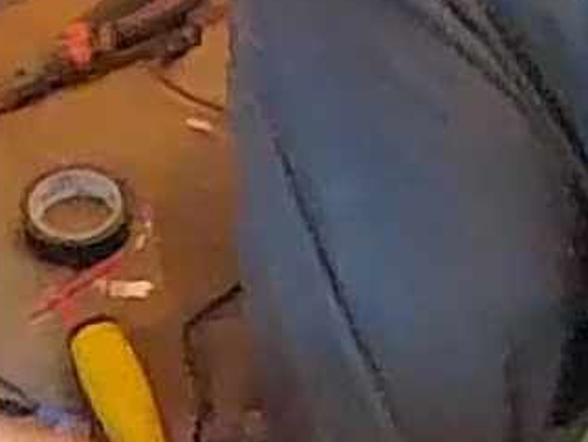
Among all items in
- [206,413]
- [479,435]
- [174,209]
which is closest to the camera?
[479,435]

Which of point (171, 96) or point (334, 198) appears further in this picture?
point (171, 96)

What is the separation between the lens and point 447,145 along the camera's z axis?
528 mm

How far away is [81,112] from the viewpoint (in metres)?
0.742

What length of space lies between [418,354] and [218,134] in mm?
271

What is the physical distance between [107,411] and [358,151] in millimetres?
179

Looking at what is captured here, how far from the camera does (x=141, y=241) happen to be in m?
0.679

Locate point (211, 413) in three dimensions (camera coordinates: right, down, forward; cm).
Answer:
(-4.0, 9.4, 61.7)

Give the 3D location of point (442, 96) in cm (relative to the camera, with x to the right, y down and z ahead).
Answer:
(6.1, -5.1, 52.7)

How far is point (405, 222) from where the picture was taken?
0.532m

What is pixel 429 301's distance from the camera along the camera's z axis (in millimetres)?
528

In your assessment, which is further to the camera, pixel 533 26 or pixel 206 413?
pixel 206 413

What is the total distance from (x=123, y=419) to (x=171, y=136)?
0.213 meters

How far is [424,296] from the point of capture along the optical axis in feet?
1.734

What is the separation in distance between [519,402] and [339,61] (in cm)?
15.8

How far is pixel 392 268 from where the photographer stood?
0.533 m

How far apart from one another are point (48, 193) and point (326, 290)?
8.45 inches

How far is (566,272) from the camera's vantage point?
514mm

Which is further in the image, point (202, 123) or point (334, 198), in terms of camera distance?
point (202, 123)

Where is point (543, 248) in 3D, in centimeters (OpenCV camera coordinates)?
(10.2, 1.1, 51.8)

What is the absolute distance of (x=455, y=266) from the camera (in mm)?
527

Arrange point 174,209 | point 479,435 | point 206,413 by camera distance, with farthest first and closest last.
point 174,209, point 206,413, point 479,435

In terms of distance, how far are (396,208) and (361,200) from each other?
0.015m
